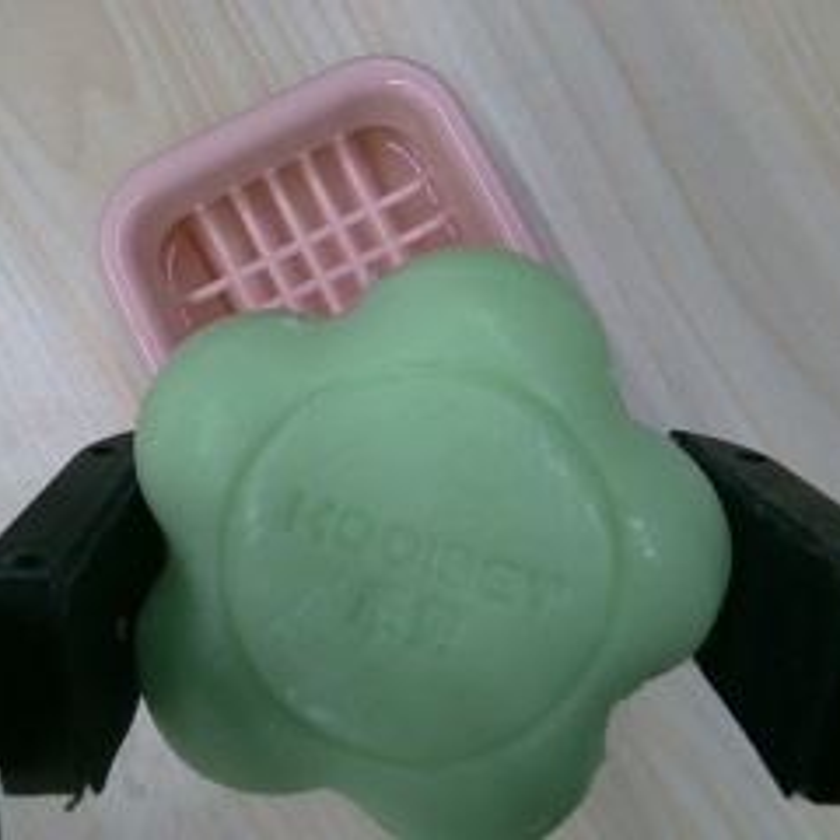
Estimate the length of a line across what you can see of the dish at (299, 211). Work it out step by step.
True size ≈ 8.5 cm
Opposite edges: (98, 258), (485, 148)
Apparent size = √((485 − 98)² + (258 − 148)²) = 402 px
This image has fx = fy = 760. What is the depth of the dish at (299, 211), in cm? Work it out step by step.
Depth = focal length × true size / apparent size = 760 × 8.5 / 402 = 16.1 cm
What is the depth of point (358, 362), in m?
0.07
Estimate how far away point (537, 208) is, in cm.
19.1
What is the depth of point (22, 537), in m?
0.07
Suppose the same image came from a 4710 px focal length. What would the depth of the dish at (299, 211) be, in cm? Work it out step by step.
Depth = focal length × true size / apparent size = 4710 × 8.5 / 402 = 99.6 cm
